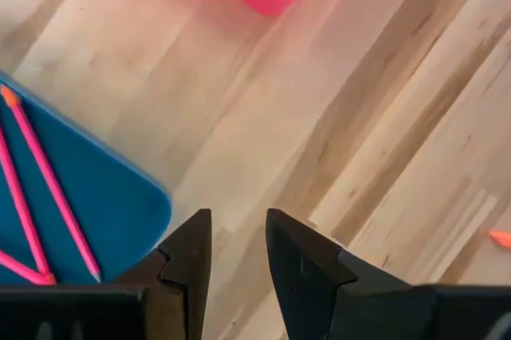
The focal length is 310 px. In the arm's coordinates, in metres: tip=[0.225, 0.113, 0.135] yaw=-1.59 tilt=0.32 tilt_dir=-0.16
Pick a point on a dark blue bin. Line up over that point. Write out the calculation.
Dark blue bin: pixel (121, 202)
Where the gripper would land: (220, 187)
Offset right in the picture ~ -0.082 m
Offset up in the picture ~ -0.013 m
Picture right, in the arm's axes = (cos(yaw), sin(yaw)) = (cos(-1.59), sin(-1.59)) = (-0.019, -1.000)
Picture up, in the arm's axes = (-sin(yaw), cos(yaw)) = (1.000, -0.019)
Move = offset right * picture right + offset up * picture up = -0.082 * (-0.019, -1.000) + (-0.013) * (1.000, -0.019) = (-0.011, 0.082) m
New position = tip + move = (0.225, 0.113) + (-0.011, 0.082) = (0.214, 0.195) m
Length of the move = sqrt((-0.011)**2 + 0.082**2) = 0.083 m
Lined up to begin with (within 0.02 m)? 0.083 >= 0.02, so no
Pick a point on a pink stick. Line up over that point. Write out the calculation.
Pink stick: pixel (20, 204)
Where the gripper would land: (220, 187)
Offset right in the picture ~ -0.162 m
Offset up in the picture ~ -0.013 m
Picture right, in the arm's axes = (cos(yaw), sin(yaw)) = (cos(-1.59), sin(-1.59)) = (-0.019, -1.000)
Picture up, in the arm's axes = (-sin(yaw), cos(yaw)) = (1.000, -0.019)
Move = offset right * picture right + offset up * picture up = -0.162 * (-0.019, -1.000) + (-0.013) * (1.000, -0.019) = (-0.010, 0.162) m
New position = tip + move = (0.225, 0.113) + (-0.010, 0.162) = (0.215, 0.275) m
Length of the move = sqrt((-0.010)**2 + 0.162**2) = 0.162 m
Lined up to begin with (within 0.02 m)? 0.162 >= 0.02, so no
